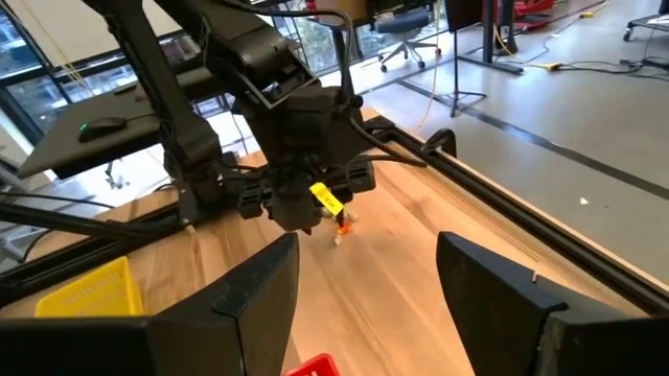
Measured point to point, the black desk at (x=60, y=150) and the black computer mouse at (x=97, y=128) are 4in apart.
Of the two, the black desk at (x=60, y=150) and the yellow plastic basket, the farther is the black desk.
